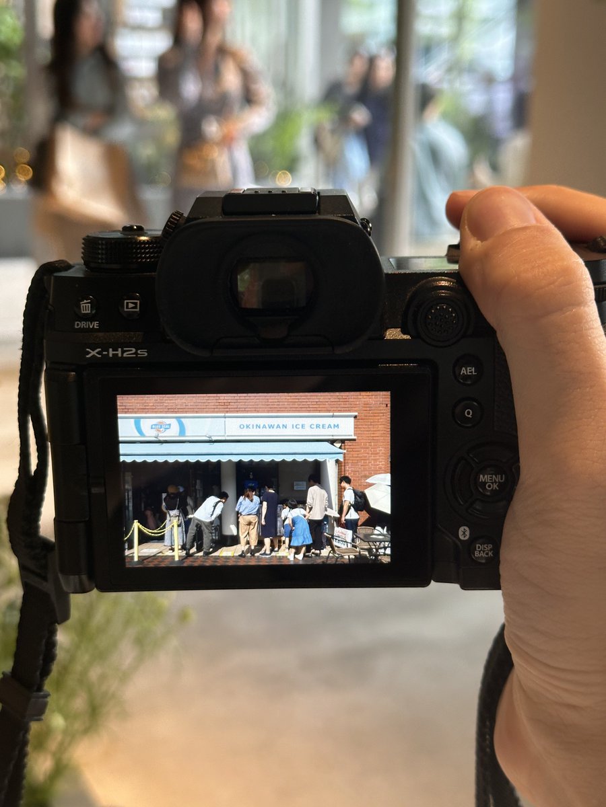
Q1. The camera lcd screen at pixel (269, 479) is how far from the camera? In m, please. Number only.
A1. 0.292

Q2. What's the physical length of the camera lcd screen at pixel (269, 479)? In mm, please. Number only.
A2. 73

